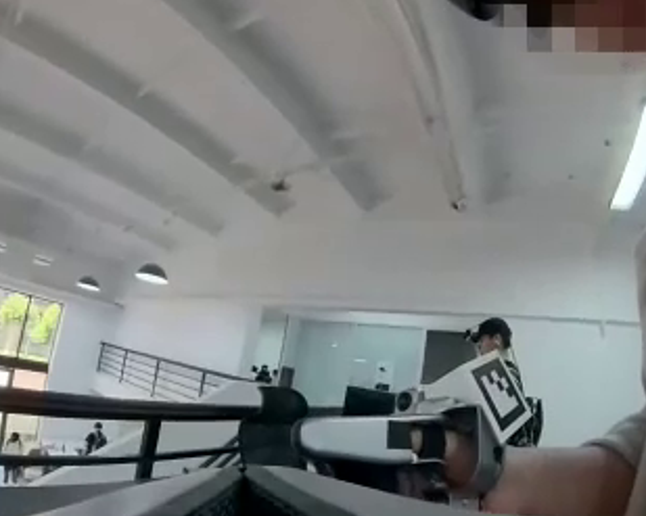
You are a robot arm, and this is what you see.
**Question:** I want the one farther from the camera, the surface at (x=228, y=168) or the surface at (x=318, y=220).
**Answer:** surface at (x=318, y=220)

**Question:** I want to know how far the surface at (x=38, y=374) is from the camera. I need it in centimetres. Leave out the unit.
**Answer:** 494

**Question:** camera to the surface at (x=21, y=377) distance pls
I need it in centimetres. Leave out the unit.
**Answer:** 461

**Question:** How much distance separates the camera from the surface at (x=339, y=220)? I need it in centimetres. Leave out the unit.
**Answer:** 477

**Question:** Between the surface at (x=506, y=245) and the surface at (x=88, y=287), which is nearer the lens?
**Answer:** surface at (x=506, y=245)

